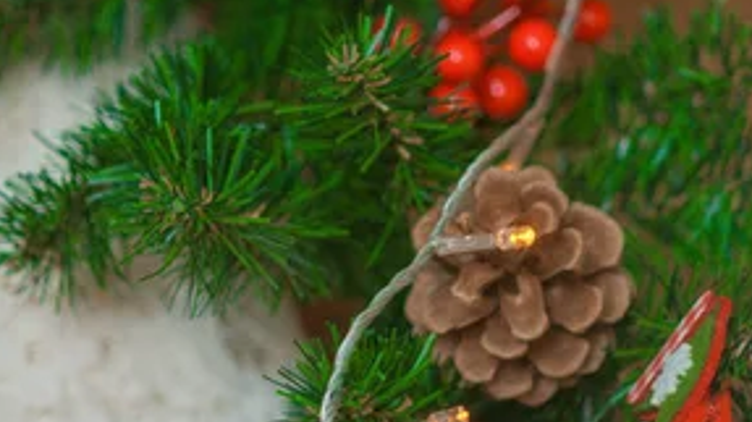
The real-world width of the pine cone at pixel (525, 289) is close to 5 centimeters.
